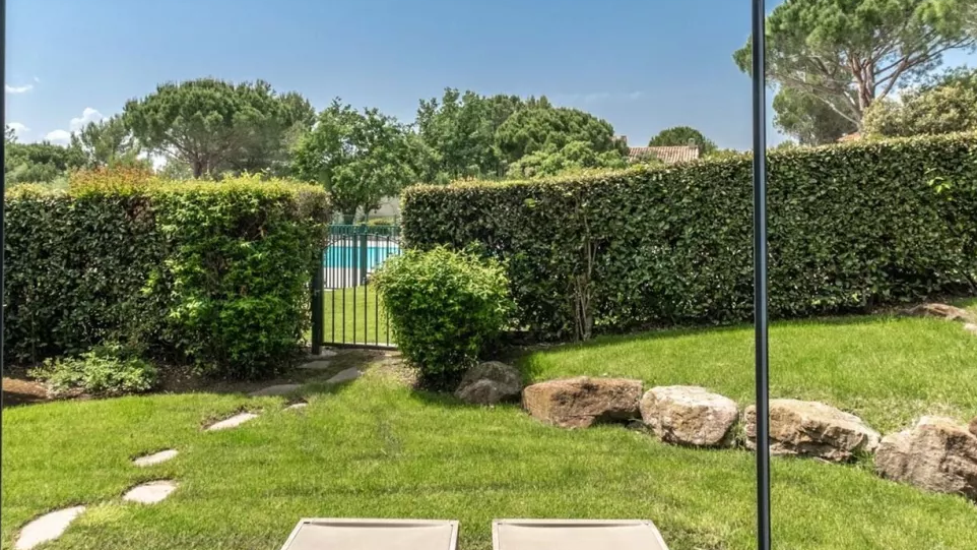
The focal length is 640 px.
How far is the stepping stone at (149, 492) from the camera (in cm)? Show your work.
Edges: (123, 499), (176, 487)
True span ≈ 34.4 cm
Span in pixels = √((176 - 123)² + (499 - 487)²) = 54 px
Depth = focal length · true span / span in pixels = 640 · 34.4 / 54 = 407.7 cm
